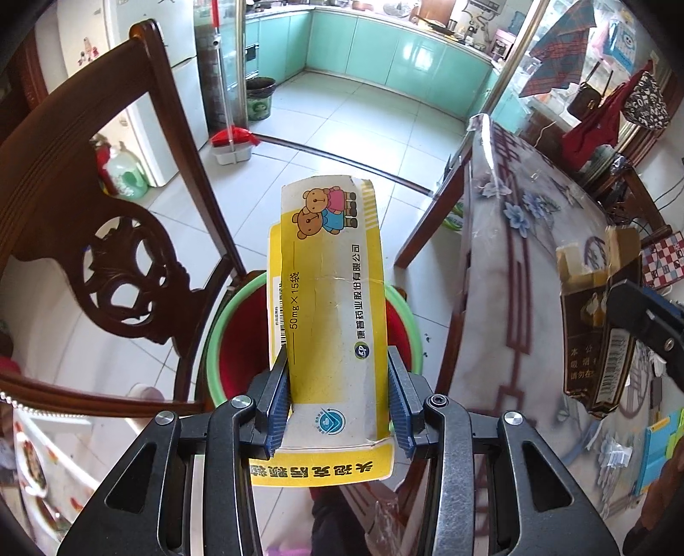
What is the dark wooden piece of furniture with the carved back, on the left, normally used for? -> Sitting on
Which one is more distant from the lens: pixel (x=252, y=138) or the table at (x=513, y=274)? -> pixel (x=252, y=138)
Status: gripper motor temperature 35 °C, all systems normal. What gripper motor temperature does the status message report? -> The gripper motor temperature is 35 °C.
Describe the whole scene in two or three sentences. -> A gripper holds a yellow and white box with cartoon bears on it above a green-rimmed container with a red inside. A carved wooden chair stands on the left, and a table with a floral, marble-look top is on the right. Behind them, a white tiled floor leads to a kitchen with turquoise cabinets.
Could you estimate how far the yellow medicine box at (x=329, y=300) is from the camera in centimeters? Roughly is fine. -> 10 centimeters
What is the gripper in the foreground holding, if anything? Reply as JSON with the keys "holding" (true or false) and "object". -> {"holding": true, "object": "yellow and white cardboard box"}
